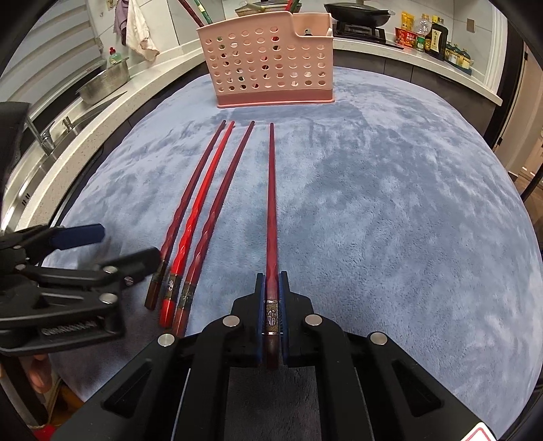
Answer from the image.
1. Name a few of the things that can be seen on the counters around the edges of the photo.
Pan, bottles, sink
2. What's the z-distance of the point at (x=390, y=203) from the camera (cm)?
15.0cm
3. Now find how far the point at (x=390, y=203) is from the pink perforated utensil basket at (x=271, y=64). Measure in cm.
23.1cm
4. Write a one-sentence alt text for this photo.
A black gripper reaches over a blue-grey surface with several dark red sticks and a pink perforated container on it.
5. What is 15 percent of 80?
12
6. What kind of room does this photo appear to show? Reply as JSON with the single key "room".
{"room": "kitchen"}
